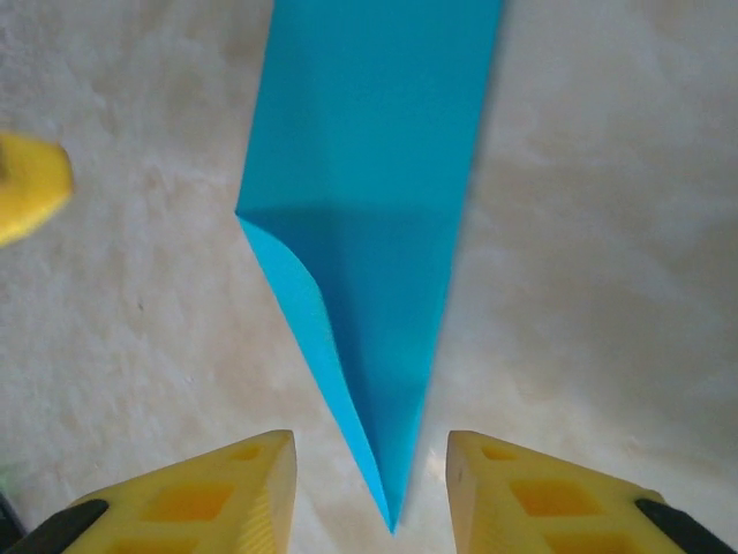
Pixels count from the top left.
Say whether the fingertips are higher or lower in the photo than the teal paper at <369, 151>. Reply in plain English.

The fingertips are lower in the photo.

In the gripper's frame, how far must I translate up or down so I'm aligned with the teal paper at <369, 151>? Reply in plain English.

You'd move 43 millimeters up.

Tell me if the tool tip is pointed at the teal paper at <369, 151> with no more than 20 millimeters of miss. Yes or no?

No.

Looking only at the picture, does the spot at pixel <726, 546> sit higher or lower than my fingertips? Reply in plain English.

In the picture, the spot at pixel <726, 546> appears lower than the fingertips.

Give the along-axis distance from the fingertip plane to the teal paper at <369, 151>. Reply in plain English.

101 millimeters forward.

